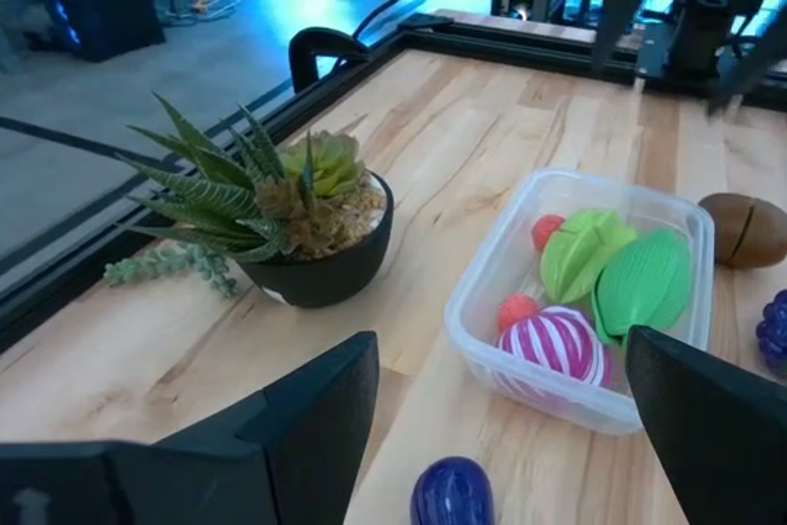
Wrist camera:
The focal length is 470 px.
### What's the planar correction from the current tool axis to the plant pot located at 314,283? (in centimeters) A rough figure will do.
Move 9 cm to the left and 4 cm down.

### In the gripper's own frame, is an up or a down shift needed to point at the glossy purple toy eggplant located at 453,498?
Shift down.

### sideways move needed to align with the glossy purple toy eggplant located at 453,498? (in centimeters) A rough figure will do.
It's 1 cm to the left.

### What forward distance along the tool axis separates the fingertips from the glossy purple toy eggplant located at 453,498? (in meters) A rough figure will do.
I'd say 0.05 m.

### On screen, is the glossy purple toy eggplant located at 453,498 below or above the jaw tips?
In the photo, the glossy purple toy eggplant located at 453,498 is below the jaw tips.

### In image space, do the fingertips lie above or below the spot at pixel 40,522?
The fingertips appear above the spot at pixel 40,522 in the picture.

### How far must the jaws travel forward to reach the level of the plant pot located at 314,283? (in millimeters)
It's 151 mm.

